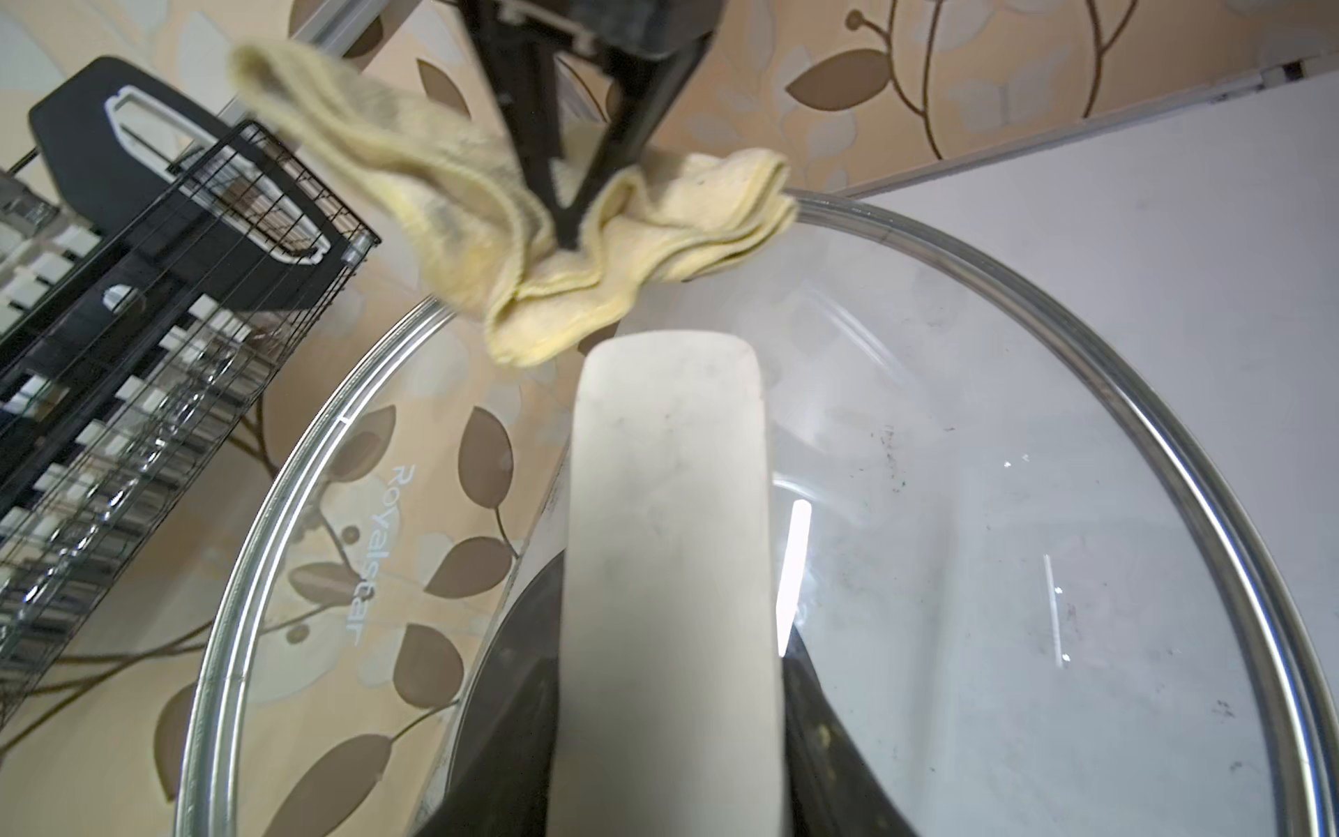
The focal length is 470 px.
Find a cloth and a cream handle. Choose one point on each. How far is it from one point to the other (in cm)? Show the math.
Cloth: at (652, 238), depth ≈ 15.5 cm
Cream handle: at (666, 543), depth ≈ 7.8 cm
Gap across the image ≈ 7.6 cm
Depth gap = 15.5 - 7.8 = 7.7 cm
Straight-line distance = √(gap across the image² + depth gap²) = √(7.6² + 7.7²) = 10.8 cm
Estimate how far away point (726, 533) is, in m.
0.078
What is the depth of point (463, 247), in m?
0.147
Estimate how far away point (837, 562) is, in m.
0.360
